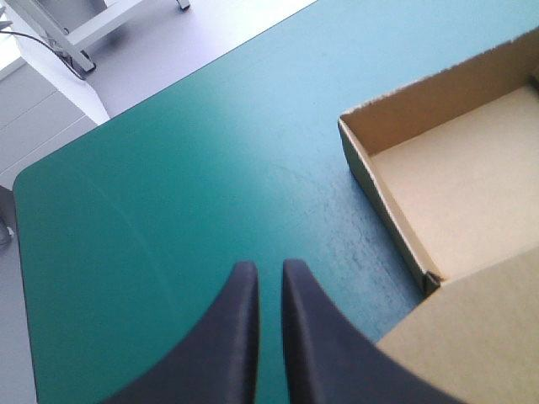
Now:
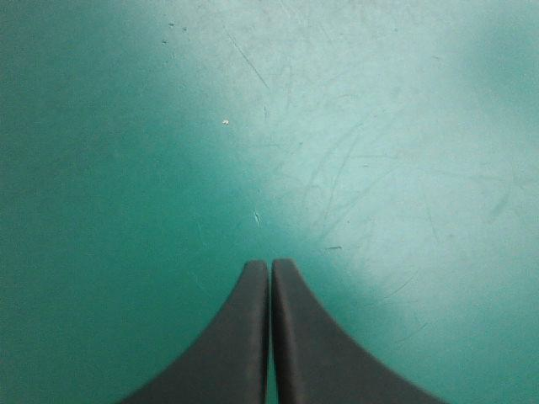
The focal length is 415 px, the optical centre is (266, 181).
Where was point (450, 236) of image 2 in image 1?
out of view
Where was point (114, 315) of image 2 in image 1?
out of view
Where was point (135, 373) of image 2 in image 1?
out of view
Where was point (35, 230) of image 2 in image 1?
out of view
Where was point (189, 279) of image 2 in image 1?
out of view
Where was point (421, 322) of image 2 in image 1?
out of view
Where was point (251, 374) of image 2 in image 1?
on the gripper
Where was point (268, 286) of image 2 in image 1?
on the gripper
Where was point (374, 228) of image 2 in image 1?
out of view
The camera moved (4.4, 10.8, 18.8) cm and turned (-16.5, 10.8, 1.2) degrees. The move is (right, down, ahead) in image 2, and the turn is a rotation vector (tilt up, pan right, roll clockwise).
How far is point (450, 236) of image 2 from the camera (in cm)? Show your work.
Same point in image 1: out of view, so can't triangulate
Estimated depth ≈ 24.6 cm
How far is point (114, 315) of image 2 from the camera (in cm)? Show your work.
Same point in image 1: out of view, so can't triangulate
Estimated depth ≈ 26.7 cm
